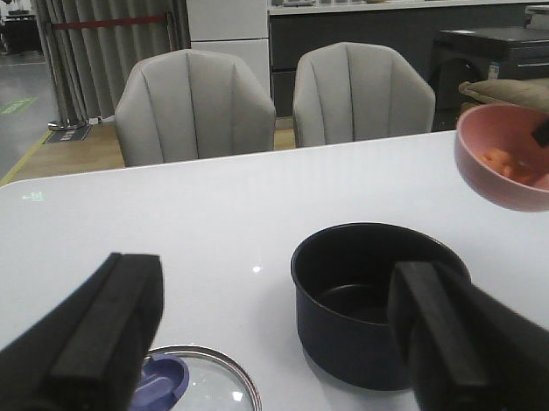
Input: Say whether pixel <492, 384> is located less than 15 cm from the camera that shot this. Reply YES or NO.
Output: YES
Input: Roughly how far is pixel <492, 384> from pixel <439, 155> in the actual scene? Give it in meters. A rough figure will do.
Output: 0.91 m
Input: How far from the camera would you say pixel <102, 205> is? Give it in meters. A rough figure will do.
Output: 0.76 m
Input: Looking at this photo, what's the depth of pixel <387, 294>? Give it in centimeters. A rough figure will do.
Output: 52 cm
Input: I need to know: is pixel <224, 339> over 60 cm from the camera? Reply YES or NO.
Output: NO
